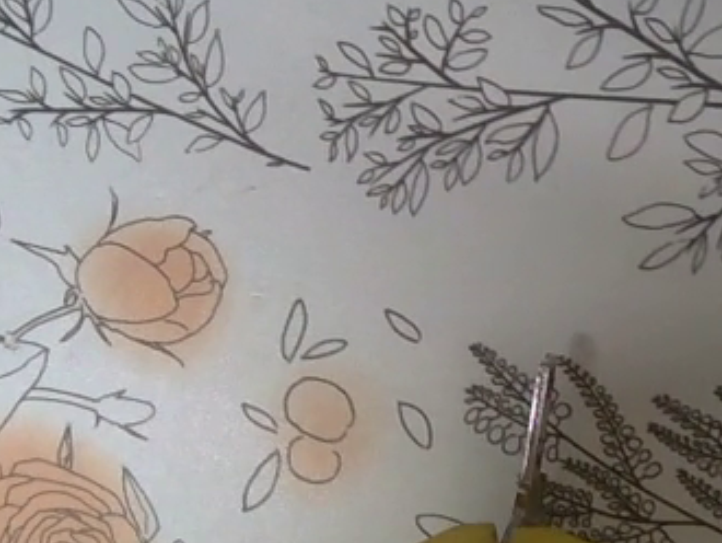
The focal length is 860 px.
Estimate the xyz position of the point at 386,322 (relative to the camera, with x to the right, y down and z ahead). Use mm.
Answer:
(3, 6, 103)

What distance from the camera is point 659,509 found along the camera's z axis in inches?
3.84

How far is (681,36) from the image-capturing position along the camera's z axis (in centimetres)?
9.1

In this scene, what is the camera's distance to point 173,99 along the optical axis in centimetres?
10.7

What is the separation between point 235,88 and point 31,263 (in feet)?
0.113

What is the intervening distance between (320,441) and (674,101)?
0.058 metres

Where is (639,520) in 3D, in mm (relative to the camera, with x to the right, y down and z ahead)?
(33, 29, 98)

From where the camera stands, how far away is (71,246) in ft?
0.368

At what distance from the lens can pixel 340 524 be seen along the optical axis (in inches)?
4.23

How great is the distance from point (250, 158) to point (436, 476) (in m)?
0.044

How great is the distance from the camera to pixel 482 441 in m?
0.102

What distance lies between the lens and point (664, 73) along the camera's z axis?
0.092 m

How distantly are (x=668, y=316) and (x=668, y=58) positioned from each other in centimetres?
2.9

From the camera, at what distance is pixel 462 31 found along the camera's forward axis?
0.318ft

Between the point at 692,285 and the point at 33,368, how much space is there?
8.2 cm

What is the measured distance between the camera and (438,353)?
0.335 ft

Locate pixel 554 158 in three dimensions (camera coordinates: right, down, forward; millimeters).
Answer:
(22, -13, 96)

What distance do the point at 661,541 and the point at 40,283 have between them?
83mm
